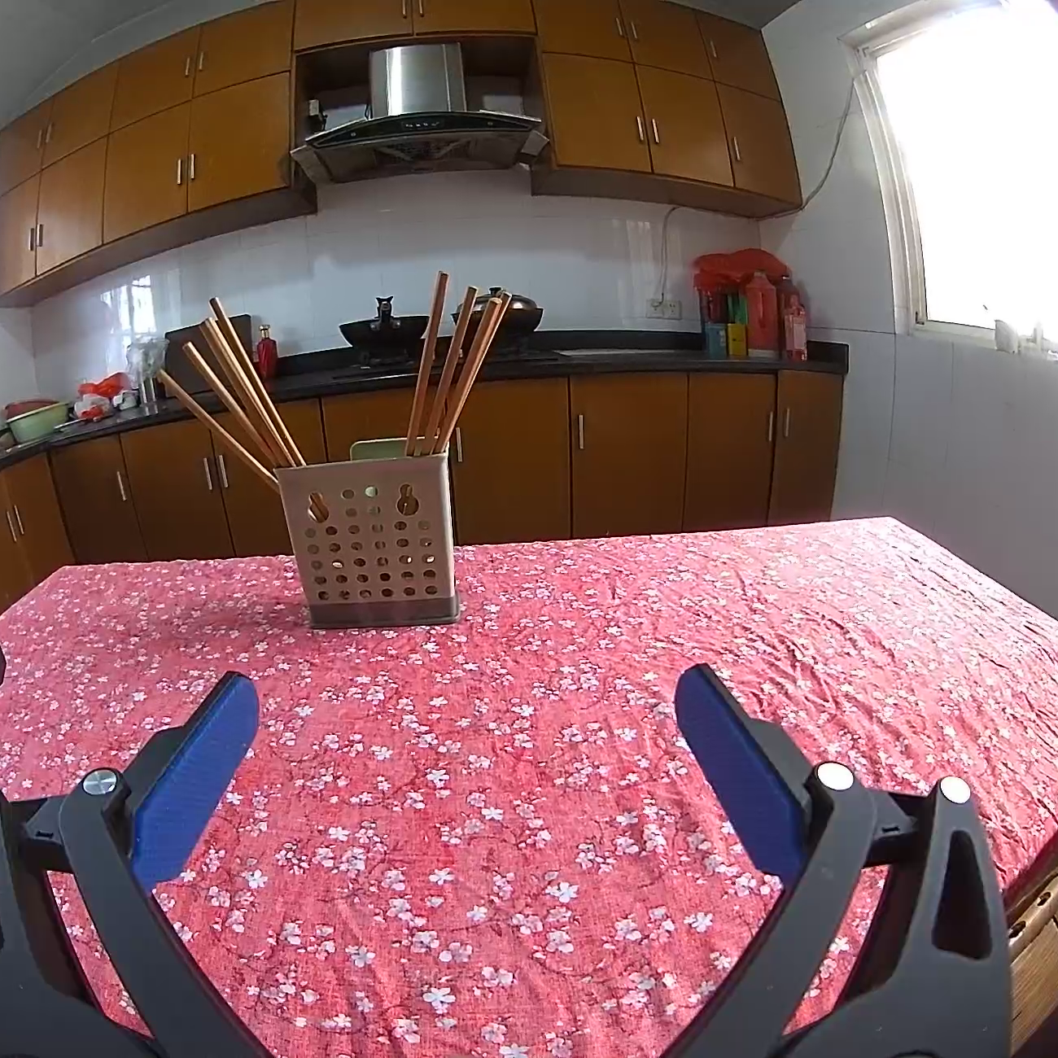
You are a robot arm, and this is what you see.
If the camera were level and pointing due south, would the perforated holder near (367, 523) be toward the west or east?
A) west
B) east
B
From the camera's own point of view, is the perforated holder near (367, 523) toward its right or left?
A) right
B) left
B
